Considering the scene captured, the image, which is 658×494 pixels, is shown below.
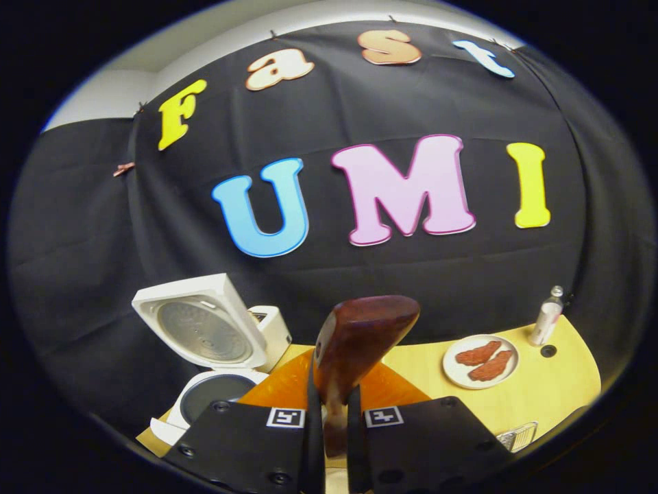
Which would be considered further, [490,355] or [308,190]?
[308,190]

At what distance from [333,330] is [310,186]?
0.563 m

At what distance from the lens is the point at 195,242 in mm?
710

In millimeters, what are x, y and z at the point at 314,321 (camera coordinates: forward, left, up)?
(700, 50, -284)

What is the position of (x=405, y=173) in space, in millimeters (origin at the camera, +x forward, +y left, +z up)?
(510, -195, 216)

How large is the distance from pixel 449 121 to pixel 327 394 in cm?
68.4

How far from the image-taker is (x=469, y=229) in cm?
50.7

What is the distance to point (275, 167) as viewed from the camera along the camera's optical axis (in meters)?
0.589

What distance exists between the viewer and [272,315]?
0.585m

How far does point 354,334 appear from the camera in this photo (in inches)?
2.46

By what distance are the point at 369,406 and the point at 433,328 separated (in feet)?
2.155

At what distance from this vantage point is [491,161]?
44.2 cm

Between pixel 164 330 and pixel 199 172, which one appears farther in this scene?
pixel 199 172

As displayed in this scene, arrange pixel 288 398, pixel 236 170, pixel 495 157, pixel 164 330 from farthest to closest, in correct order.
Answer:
pixel 236 170 > pixel 495 157 > pixel 164 330 > pixel 288 398

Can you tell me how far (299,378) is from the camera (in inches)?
3.62

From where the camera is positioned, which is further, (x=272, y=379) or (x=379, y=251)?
(x=379, y=251)

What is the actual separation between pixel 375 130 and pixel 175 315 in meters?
0.654

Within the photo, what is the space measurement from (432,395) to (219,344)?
465mm

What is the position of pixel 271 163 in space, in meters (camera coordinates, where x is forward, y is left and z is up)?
(0.591, 0.169, 0.280)

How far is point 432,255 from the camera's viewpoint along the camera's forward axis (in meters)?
0.549

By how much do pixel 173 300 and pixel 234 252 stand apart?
42.7cm

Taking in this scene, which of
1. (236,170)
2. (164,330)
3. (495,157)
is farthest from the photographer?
(236,170)

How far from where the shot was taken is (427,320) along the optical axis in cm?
59.7
